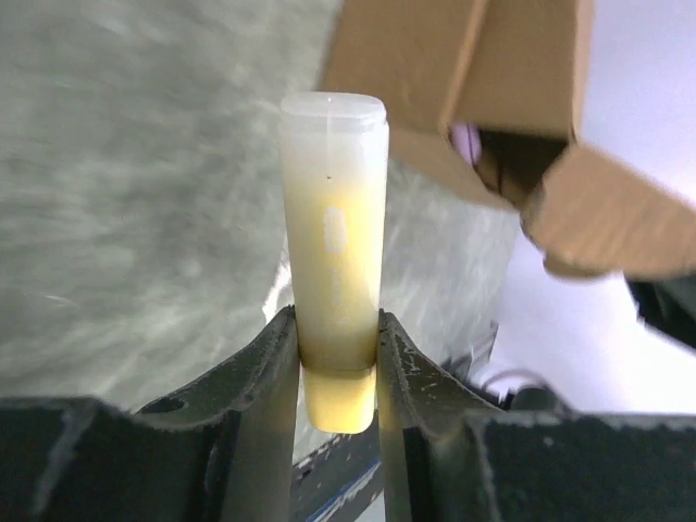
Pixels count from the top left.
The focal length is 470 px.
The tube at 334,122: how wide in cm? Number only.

2.3

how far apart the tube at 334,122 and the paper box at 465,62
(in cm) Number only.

11.1

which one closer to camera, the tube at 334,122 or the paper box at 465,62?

tube

